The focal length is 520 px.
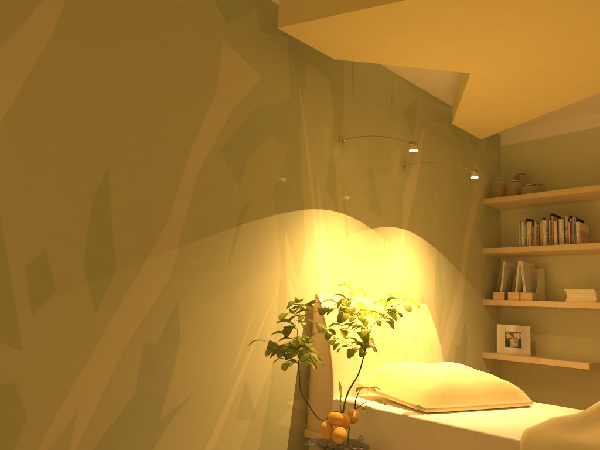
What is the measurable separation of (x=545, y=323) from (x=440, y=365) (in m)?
1.71

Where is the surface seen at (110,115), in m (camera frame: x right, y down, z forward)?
(-0.76, -0.44, 2.09)

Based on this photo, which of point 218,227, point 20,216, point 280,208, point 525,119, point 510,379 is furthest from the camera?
point 510,379

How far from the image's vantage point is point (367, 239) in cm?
314

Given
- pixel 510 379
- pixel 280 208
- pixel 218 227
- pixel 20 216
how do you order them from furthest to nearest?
pixel 510 379, pixel 280 208, pixel 218 227, pixel 20 216

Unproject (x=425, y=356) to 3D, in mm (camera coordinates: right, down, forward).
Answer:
(755, 793, 3134)

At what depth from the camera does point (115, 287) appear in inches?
80.6

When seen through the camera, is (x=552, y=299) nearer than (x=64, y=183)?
No

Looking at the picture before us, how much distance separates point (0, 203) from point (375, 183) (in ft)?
6.84

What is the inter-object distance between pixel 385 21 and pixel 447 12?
282 millimetres

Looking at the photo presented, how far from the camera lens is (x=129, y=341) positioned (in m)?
2.07

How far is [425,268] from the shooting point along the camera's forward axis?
3.53 metres

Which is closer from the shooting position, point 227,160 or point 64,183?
point 64,183

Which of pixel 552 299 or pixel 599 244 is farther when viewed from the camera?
pixel 552 299

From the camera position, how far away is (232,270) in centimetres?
244

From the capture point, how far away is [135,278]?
6.91 feet

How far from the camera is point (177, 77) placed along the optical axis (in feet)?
7.61

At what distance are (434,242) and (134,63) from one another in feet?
7.65

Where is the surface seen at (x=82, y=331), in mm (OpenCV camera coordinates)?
(-814, 399, 1948)

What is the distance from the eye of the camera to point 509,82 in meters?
2.97

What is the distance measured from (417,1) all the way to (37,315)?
6.52 feet

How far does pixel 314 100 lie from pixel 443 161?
4.37 feet

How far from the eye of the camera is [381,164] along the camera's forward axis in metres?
3.29
